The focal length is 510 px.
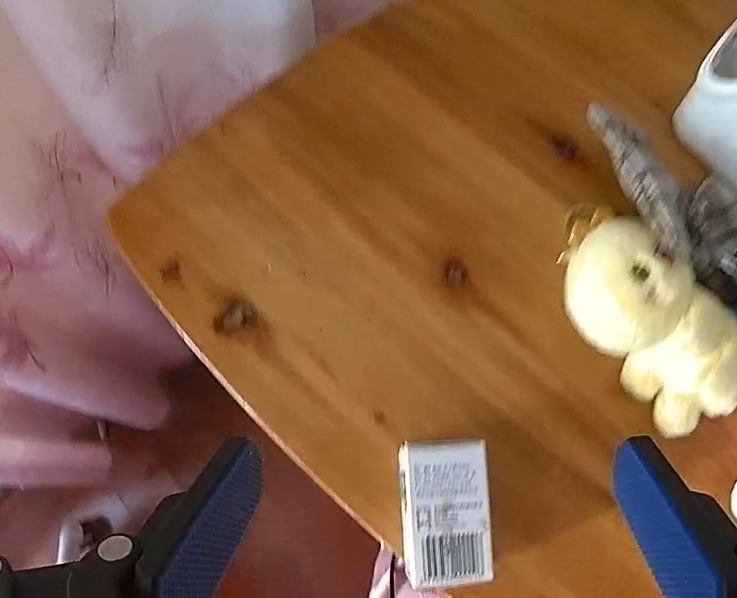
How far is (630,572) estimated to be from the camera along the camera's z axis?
0.178 m

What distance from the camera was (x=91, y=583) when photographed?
2.43 inches

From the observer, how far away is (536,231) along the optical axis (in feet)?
0.732

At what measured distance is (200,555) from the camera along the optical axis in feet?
0.262

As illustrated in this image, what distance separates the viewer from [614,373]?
210mm

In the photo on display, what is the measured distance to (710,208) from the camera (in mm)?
211

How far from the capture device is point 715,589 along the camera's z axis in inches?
2.14

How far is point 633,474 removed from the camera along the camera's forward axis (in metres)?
0.091

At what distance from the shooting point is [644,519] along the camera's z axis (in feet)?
0.276
